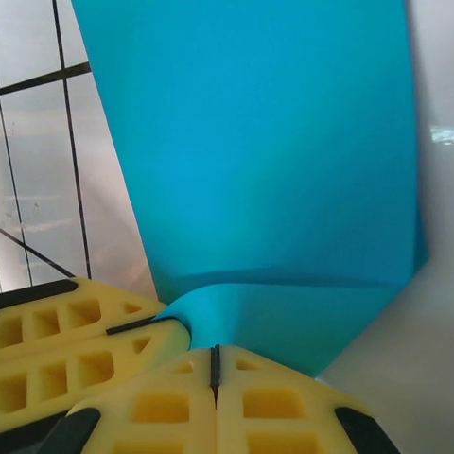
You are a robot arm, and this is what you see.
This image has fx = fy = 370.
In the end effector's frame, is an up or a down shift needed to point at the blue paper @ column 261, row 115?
Up
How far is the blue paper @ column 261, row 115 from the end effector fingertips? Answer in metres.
Approx. 0.06 m
